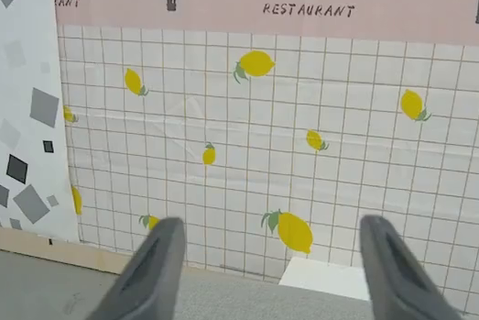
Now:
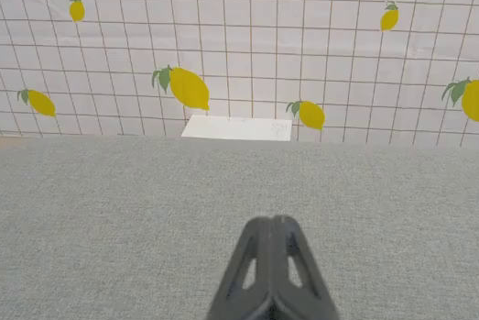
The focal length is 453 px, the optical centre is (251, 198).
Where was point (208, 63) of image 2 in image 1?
[316, 212]
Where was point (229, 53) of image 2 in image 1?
[337, 205]
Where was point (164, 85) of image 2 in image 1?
[272, 227]
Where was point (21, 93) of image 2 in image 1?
[143, 217]
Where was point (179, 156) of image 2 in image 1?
[319, 310]
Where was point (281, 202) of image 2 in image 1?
out of view
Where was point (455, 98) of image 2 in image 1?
out of view
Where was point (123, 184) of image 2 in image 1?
out of view
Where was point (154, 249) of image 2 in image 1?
out of view
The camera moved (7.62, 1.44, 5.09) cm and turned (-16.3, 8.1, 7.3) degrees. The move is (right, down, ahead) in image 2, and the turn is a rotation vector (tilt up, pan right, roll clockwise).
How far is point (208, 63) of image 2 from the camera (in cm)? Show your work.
In image 1: (316, 212)
Lens distortion: small
With the camera's turn undone = (316, 212) rotated by (16.3, -8.1, -7.3) degrees = (245, 77)
Shift in x = 245 − 208 = 37 px
Pixels from centre = 245 − 251 = -6 px
Depth = (focal length × move right − pixels from centre × move ahead) / shift = (453 × 7.62 − (-6) × 5.09) / 37 = (3451.86 − (-30.54)) / 37 = 3482.4 / 37 = 94.1 cm
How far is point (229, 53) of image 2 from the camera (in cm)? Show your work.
In image 1: (337, 205)
Lens distortion: small
With the camera's turn undone = (337, 205) rotated by (16.3, -8.1, -7.3) degrees = (266, 67)
Shift in x = 266 − 229 = 37 px
Pixels from centre = 266 − 251 = 15 px
Depth = (focal length × move right − pixels from centre × move ahead) / shift = (453 × 7.62 − 15 × 5.09) / 37 = (3451.86 − 76.35) / 37 = 3375.51 / 37 = 91.2 cm
